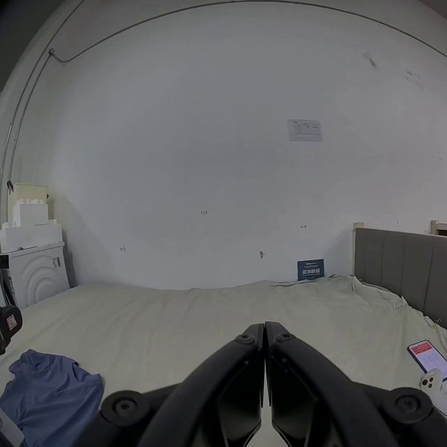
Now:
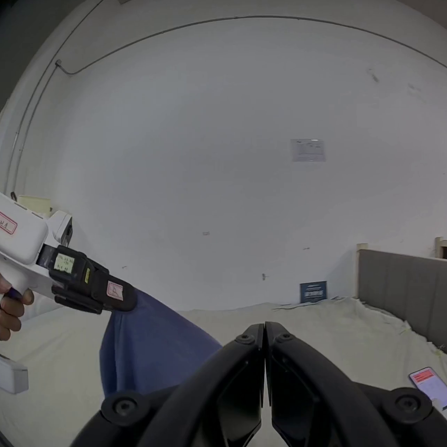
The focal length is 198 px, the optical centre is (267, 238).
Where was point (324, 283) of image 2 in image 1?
[321, 261]
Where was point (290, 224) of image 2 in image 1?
[287, 202]
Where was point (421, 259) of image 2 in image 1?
[417, 235]
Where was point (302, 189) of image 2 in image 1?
[299, 169]
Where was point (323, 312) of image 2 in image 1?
[320, 289]
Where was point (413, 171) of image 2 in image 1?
[409, 154]
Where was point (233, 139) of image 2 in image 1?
[230, 119]
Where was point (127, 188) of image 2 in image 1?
[124, 170]
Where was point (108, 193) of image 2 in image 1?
[105, 176]
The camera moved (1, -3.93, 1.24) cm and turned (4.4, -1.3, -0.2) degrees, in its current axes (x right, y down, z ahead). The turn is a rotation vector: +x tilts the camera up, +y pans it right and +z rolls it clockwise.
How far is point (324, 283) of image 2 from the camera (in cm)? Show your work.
Same point in image 1: (321, 261)
Lens distortion: small
With the camera's turn undone = (321, 261) rotated by (-4.4, 1.3, 0.2) degrees = (326, 277)
Shift in y = 277 − 283 = -6 px, too small to triangulate
Depth ≈ 121.0 cm
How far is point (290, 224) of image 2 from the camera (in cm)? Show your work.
Same point in image 1: (287, 202)
Lens distortion: small
With the camera's turn undone = (287, 202) rotated by (-4.4, 1.3, 0.2) degrees = (291, 218)
Shift in y = 218 − 224 = -6 px, too small to triangulate
Depth ≈ 119.7 cm
